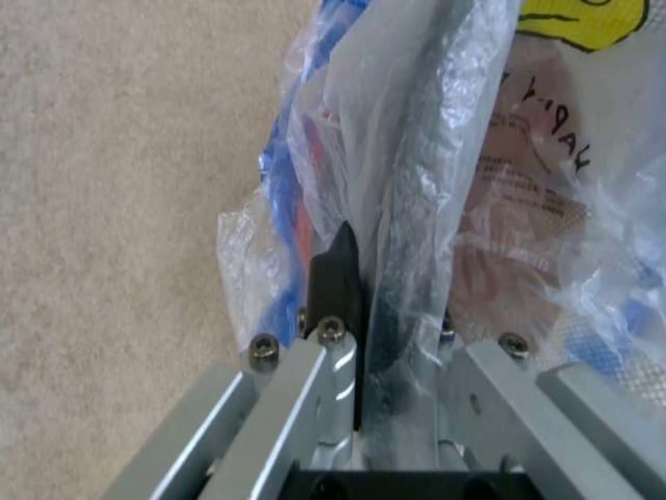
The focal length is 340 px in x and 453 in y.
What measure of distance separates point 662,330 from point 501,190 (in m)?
0.098

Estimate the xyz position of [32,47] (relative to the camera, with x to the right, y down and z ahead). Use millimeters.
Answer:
(-278, -139, 308)

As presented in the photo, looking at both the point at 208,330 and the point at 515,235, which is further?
the point at 208,330

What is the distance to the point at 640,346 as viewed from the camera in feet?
0.591

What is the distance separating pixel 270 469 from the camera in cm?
6.0

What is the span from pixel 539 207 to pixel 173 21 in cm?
34.8

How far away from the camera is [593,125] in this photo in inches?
7.17

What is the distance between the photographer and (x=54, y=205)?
0.322 m

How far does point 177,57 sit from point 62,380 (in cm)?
26.9

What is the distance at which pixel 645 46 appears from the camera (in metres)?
0.156

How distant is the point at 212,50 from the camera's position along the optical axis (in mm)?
344

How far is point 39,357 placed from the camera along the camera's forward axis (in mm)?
328

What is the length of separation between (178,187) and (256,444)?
328 mm

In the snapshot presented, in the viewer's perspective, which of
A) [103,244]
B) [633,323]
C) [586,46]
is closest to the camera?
[586,46]

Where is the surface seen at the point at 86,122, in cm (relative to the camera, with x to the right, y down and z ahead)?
(-23.9, -9.1, 32.3)

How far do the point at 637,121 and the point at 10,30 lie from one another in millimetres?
477

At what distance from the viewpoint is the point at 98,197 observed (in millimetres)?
331

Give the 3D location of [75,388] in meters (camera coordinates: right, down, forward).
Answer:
(-0.262, 0.107, 0.338)

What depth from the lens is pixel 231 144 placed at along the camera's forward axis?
356 millimetres

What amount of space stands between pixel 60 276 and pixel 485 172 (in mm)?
388

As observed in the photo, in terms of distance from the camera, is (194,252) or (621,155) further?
(194,252)

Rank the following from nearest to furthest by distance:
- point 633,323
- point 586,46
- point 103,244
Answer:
point 586,46 → point 633,323 → point 103,244

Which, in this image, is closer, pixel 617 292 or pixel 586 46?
pixel 586 46
